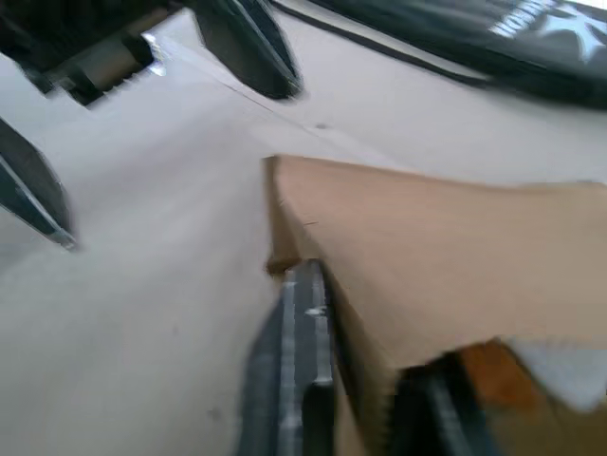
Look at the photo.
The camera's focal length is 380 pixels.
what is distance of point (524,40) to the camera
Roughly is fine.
390 millimetres
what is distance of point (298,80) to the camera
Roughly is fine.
104 millimetres
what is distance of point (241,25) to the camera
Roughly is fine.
105 millimetres
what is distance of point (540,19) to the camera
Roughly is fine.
423 millimetres
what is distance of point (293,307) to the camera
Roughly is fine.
71 millimetres
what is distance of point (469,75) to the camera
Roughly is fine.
405 millimetres
